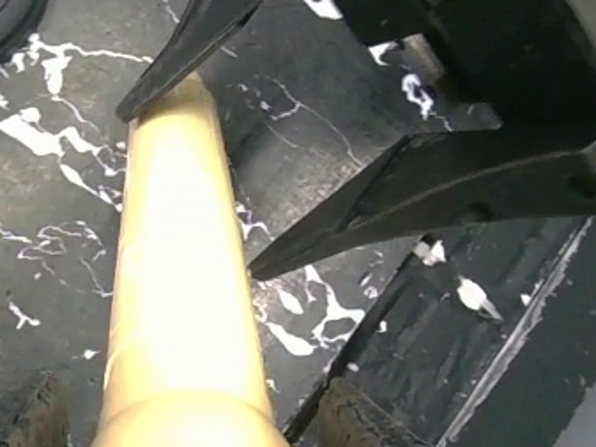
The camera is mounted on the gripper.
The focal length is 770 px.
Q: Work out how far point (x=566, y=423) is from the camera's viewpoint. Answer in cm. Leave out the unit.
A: 41.8
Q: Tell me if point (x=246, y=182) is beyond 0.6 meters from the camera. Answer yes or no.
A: No.
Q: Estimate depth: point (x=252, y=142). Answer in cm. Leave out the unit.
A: 37.7
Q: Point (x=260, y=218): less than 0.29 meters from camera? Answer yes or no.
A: No.
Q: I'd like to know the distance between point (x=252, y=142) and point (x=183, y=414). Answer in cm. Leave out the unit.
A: 27.2
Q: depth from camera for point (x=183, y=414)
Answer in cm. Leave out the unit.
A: 11.3
